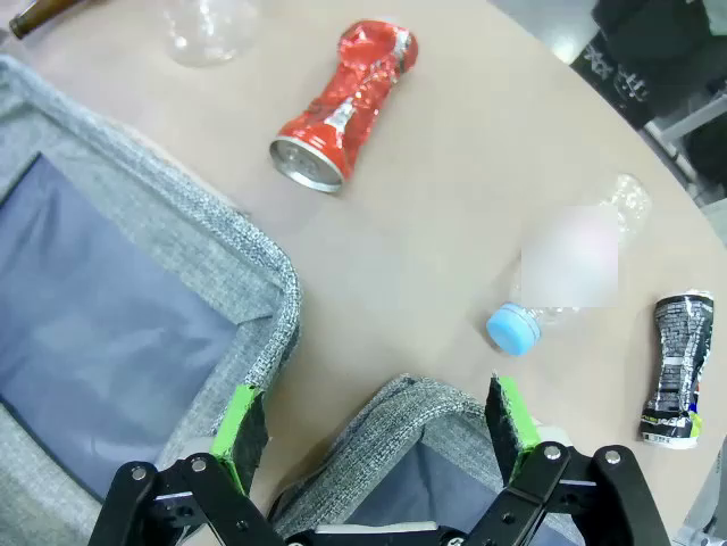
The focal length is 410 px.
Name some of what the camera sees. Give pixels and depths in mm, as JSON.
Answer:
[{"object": "red can", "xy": [345, 105], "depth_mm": 247}, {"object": "black-and-silver can", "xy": [678, 371], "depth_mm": 260}, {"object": "blue-capped bottle", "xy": [509, 328], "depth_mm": 254}]

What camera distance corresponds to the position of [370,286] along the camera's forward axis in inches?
10.57

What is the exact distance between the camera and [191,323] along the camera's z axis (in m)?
0.244

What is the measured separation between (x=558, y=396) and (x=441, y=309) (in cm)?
11.6

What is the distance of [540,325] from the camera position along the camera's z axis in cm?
28.4

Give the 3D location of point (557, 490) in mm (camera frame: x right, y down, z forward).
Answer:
(47, 51, 84)

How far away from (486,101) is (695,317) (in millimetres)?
247

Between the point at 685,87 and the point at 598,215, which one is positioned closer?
the point at 598,215

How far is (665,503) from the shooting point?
0.283 metres

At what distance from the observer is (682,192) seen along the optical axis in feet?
1.092

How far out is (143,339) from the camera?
237 millimetres

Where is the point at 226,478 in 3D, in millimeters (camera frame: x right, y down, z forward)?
(-32, 46, 85)

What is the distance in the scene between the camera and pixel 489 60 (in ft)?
1.024

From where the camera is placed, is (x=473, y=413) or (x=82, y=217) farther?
(x=82, y=217)

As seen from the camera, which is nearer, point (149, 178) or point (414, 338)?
point (149, 178)

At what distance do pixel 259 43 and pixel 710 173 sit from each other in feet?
6.415

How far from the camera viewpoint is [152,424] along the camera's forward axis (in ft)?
0.755

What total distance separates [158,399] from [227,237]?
0.432 ft
